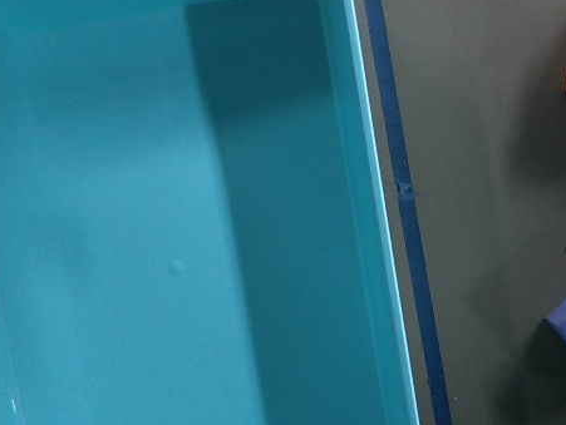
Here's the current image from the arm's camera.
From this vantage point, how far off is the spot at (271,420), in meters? Somewhere near 0.355 meters.
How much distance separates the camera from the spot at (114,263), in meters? It's roughly 0.360 meters from the lens.
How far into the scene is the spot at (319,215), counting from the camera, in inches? About 13.7 inches from the camera.
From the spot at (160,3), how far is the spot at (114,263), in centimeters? Estimated: 15.4 centimeters.
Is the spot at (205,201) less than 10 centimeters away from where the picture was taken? Nope.
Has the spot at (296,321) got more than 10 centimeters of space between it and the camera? Yep.
